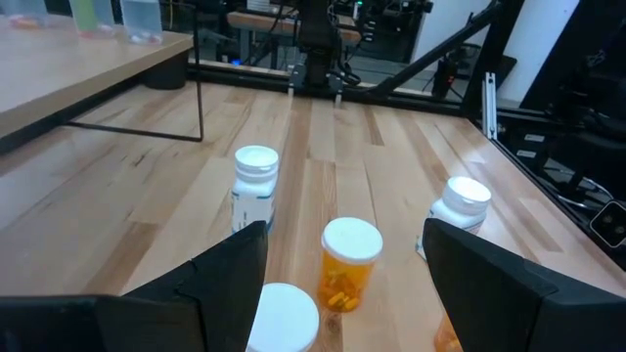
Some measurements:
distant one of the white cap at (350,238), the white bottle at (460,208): white bottle
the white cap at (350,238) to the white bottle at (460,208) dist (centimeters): 11.2
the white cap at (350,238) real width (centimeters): 4.3
